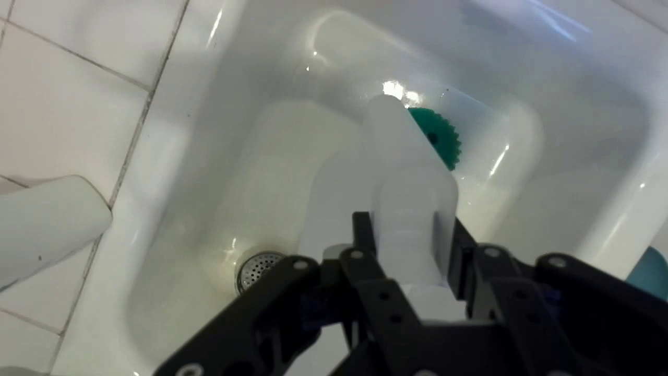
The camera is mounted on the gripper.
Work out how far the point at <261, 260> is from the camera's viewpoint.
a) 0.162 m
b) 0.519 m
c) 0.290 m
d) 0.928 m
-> b
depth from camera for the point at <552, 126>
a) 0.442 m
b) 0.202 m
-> a
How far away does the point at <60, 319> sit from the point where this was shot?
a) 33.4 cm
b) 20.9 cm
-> a
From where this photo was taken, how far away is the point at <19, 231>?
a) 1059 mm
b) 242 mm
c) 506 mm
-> b
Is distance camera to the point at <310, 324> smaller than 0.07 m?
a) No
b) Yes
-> a
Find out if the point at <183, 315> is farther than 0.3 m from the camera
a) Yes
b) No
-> a
